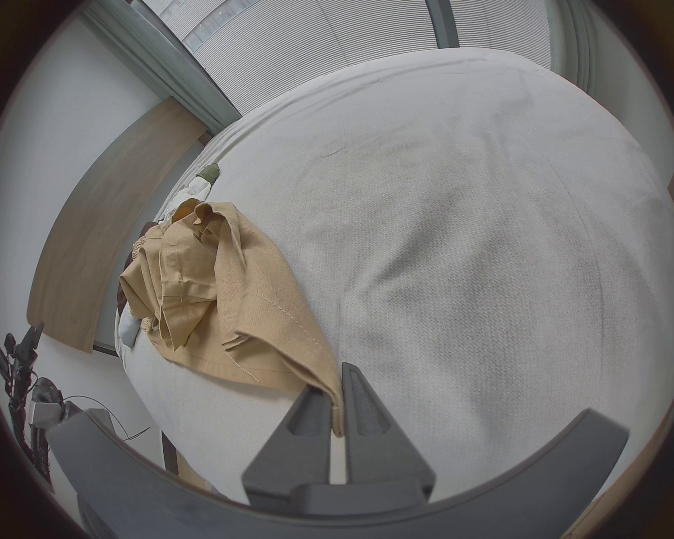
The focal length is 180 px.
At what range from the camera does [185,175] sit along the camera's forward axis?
706mm

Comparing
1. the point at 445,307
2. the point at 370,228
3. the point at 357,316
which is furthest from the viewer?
the point at 370,228

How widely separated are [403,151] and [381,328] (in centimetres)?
18.7

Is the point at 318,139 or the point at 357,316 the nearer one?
the point at 357,316

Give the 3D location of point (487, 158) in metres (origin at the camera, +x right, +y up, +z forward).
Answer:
(0.147, 0.109, 0.128)

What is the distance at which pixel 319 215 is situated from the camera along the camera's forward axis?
7.29 inches

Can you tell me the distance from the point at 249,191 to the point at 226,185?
13.2 cm

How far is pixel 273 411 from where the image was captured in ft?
0.394

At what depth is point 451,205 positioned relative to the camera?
12.8 cm

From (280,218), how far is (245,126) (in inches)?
29.95

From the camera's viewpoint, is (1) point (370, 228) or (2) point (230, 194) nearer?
(1) point (370, 228)

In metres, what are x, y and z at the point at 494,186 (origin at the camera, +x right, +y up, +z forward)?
(0.134, 0.071, 0.116)

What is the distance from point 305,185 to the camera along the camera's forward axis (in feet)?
0.713

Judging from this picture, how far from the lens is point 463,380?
8.4 centimetres

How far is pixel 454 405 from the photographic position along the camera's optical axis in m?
0.080

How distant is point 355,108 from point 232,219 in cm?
31.8

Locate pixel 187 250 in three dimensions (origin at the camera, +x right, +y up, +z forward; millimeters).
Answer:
(-140, 19, 141)

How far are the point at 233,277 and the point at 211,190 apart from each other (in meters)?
0.410

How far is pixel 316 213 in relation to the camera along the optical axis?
189 mm

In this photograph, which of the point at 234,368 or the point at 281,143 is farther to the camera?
the point at 281,143

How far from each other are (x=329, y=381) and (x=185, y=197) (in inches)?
20.73

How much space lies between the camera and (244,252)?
130 millimetres

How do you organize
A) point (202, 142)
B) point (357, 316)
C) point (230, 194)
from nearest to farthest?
point (357, 316), point (230, 194), point (202, 142)
